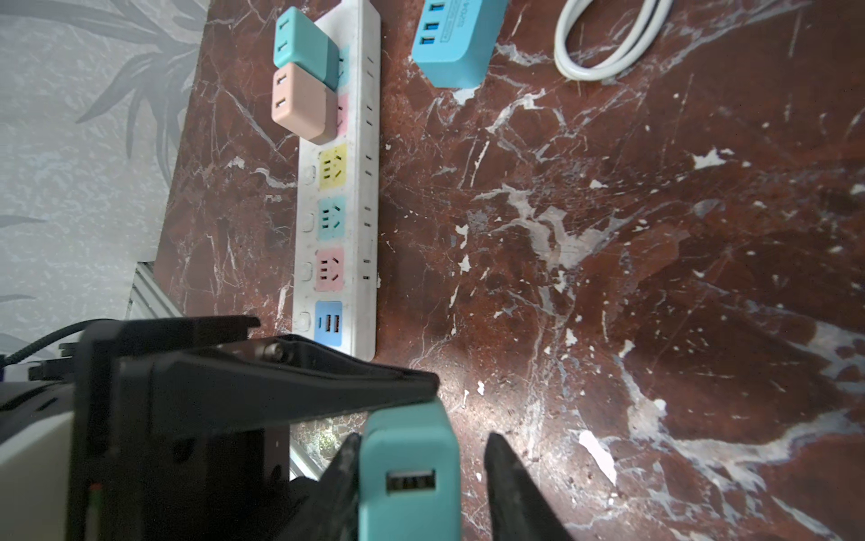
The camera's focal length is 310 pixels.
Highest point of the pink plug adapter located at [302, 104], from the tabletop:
3.0 inches
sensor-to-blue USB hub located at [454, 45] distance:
8.2 inches
